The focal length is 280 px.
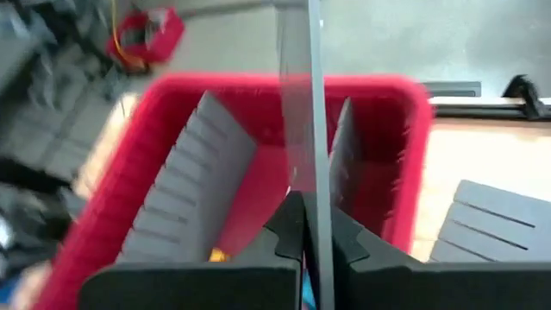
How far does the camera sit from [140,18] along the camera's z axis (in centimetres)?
232.7

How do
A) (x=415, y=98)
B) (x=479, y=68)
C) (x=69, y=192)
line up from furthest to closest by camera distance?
(x=479, y=68) → (x=69, y=192) → (x=415, y=98)

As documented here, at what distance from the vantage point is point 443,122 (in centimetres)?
46.7

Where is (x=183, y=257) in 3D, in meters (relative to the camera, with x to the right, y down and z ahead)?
(-0.154, 0.171, 0.465)

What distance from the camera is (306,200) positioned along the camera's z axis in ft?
0.301

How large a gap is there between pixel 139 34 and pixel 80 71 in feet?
2.882

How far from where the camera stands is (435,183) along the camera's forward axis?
433 mm

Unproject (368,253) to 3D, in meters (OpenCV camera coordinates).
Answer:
(0.021, 0.022, 0.061)

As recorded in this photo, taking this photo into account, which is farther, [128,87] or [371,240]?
[128,87]

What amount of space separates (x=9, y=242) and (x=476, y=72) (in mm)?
1667

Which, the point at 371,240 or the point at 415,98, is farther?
the point at 415,98

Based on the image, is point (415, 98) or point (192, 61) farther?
point (192, 61)

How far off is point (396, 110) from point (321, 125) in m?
0.283

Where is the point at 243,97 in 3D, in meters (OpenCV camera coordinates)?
(-0.049, -0.089, 0.432)

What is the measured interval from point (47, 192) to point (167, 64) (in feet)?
5.339

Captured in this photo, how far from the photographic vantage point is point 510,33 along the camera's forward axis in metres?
1.300

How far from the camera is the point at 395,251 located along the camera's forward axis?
0.062m

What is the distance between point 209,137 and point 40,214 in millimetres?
397

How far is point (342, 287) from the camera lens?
0.207 feet

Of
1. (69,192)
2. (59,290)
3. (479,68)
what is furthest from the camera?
(479,68)

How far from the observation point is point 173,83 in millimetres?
470

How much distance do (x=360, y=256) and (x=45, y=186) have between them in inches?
42.29

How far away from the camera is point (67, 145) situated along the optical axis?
2280 mm
